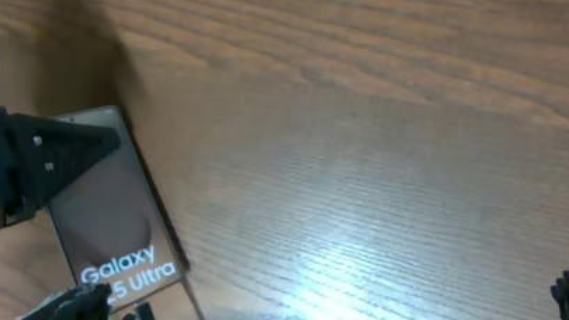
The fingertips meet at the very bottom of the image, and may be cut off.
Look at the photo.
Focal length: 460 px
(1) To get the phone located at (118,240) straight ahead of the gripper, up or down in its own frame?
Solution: Down
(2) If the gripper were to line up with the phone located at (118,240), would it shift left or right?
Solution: Left
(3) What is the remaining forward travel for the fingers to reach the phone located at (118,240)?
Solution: 23.2 centimeters
